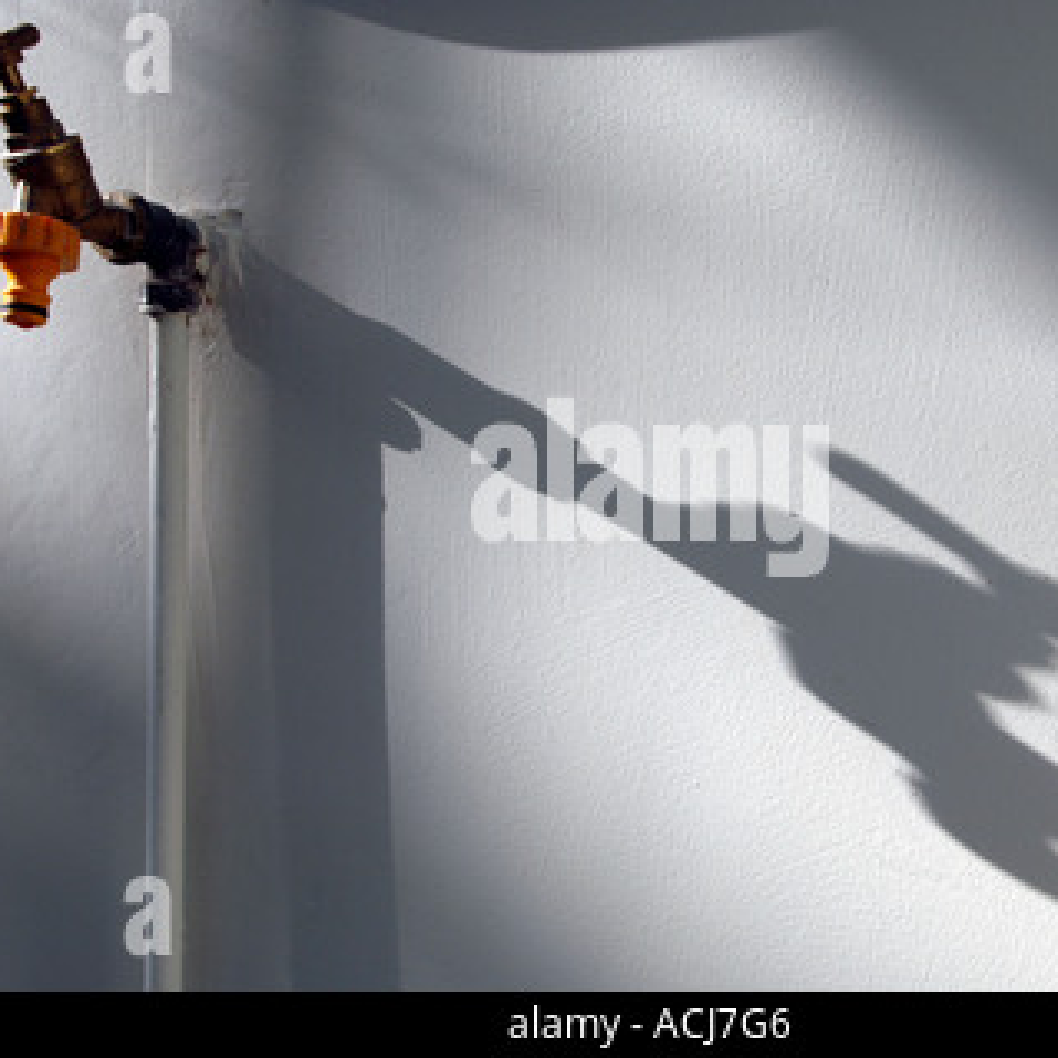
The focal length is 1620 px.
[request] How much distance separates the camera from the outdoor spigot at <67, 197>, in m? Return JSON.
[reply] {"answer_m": 0.713}
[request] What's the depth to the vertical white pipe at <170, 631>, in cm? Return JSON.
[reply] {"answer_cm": 76.1}
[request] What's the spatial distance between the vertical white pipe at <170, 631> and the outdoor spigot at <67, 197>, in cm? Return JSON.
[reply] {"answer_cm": 20.3}
